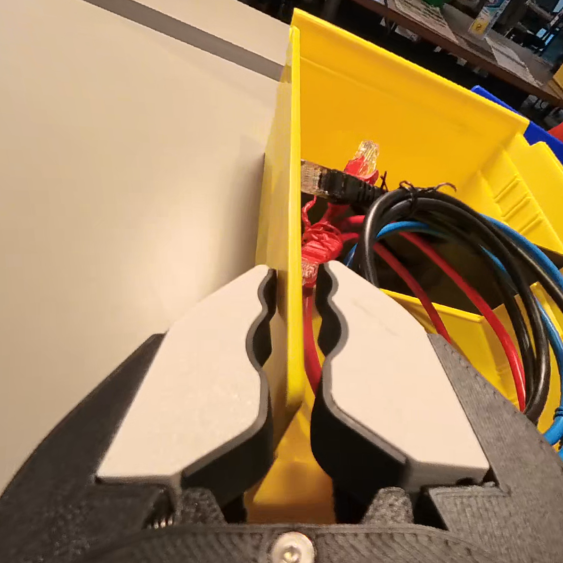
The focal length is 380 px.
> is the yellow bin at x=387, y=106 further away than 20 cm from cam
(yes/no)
Yes
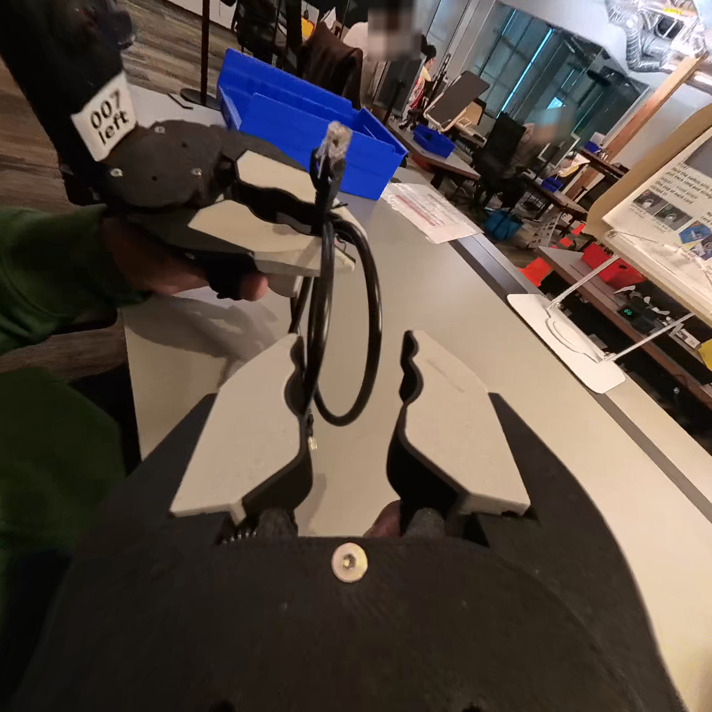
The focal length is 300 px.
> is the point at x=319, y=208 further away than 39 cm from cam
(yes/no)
No
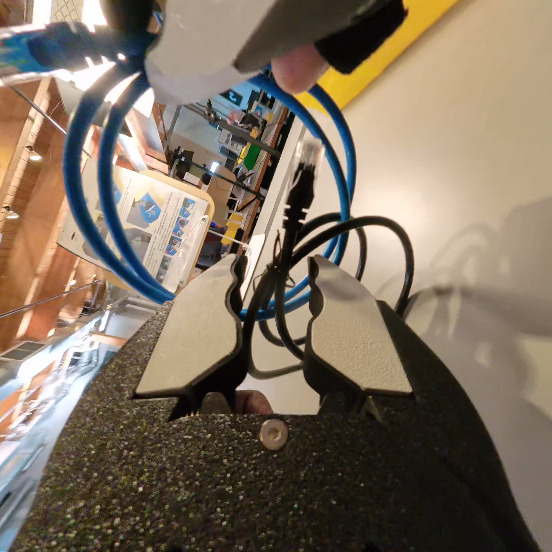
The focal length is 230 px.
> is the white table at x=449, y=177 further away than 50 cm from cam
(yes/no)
No
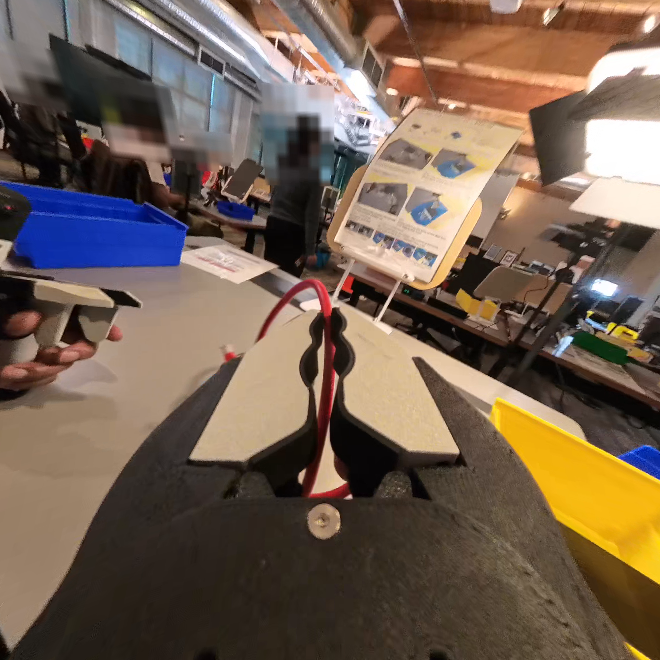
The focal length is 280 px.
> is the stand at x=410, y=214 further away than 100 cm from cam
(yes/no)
No
